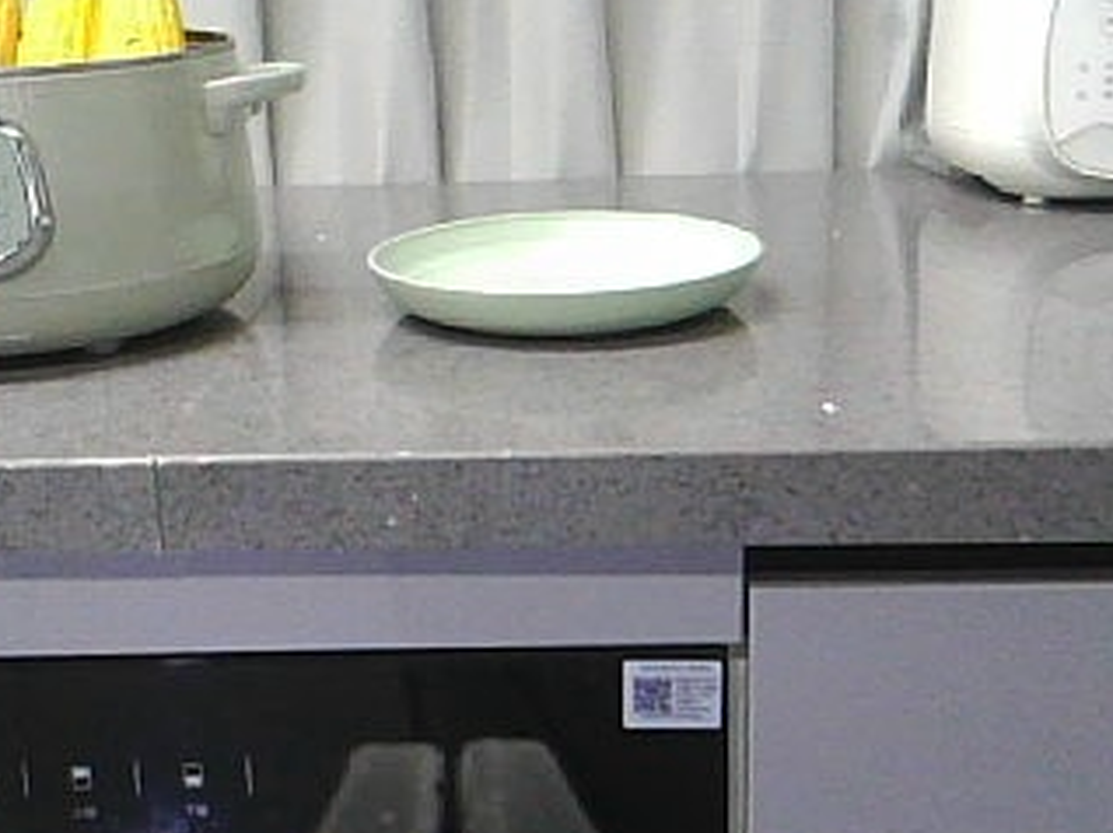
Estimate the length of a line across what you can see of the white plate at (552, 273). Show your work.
Physical size ≈ 18.7 cm
Endpoints: (372, 273), (750, 273)
Apparent size = 750 − 372 = 378 px
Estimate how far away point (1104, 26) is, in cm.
104.8
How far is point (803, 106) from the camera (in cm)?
128.3
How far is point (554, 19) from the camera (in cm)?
127.7
